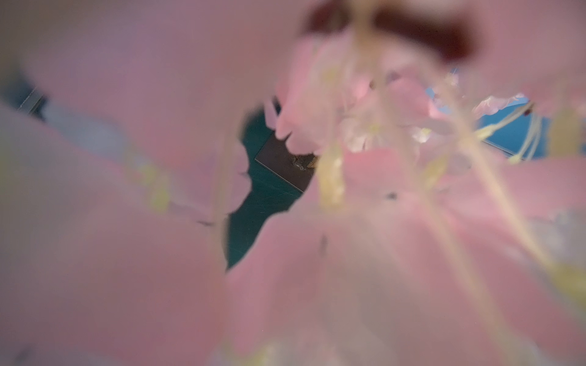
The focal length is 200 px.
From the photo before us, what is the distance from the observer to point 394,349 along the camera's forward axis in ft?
0.302

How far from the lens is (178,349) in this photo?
0.247 ft

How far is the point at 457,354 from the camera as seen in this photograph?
9.2cm
